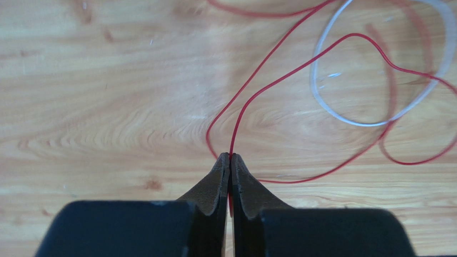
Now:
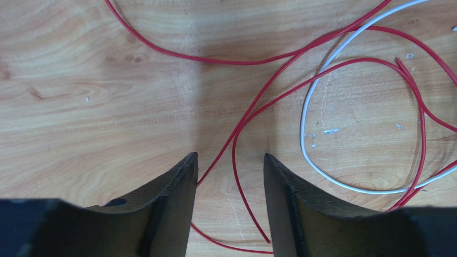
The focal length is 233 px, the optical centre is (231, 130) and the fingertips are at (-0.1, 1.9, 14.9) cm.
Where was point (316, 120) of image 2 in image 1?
[323, 66]
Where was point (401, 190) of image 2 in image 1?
[383, 123]
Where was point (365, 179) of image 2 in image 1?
[359, 116]
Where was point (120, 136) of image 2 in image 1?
[172, 76]
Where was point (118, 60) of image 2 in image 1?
[183, 12]
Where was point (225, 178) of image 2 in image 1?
[251, 116]
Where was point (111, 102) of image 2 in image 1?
[170, 46]
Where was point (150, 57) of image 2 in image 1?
[208, 10]
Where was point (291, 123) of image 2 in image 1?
[305, 68]
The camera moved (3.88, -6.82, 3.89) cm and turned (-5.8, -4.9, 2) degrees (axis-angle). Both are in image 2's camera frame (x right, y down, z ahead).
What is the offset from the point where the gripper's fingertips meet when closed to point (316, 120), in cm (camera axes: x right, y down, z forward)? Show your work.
Match in image 1: (323, 66)
Lens distortion: small
Corrected for the turn = (323, 66) rotated by (5.8, 4.9, -2) degrees = (348, 33)
Disparity in y = 33 − 120 = -87 px
Pixels from centre = 33 − 130 = -97 px
Depth = (focal length × move down − pixels from centre × move ahead) / disparity = (233 × (-6.82) − (-97) × 3.89) / (-87) = (-1589.06 − (-377.33)) / (-87) = -1211.73 / (-87) = 13.9 cm
Right of the camera = (x − centre x) × depth / focal length = (316 − 231) × 13.9 / 233 = 5.1 cm
Down from the camera = (y − centre y) × depth / focal length = (120 − 130) × 13.9 / 233 = -0.6 cm
From the fingertips = (right, down, depth) − fingertips = (5.1, -0.6, 13.9) − (-0.1, 1.9, 14.9) = (5.2, -2.5, -1.0) cm
Is that point where the fingertips would close? no
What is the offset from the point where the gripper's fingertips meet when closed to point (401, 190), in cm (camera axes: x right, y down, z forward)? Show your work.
Match in image 1: (383, 123)
Lens distortion: small
Corrected for the turn = (383, 123) rotated by (5.8, 4.9, -2) degrees = (414, 92)
Disparity in y = 92 − 190 = -98 px
Pixels from centre = 92 − 130 = -38 px
Depth = (focal length × move down − pixels from centre × move ahead) / disparity = (233 × (-6.82) − (-38) × 3.89) / (-98) = (-1589.06 − (-147.82)) / (-98) = -1441.24 / (-98) = 14.7 cm
Right of the camera ≈ 10.9 cm
Down from the camera ≈ 3.9 cm
From the fingertips = (right, down, depth) − fingertips = (10.9, 3.9, 14.7) − (-0.1, 1.9, 14.9) = (11.0, 2.0, -0.2) cm
Is that point where the fingertips would close? no
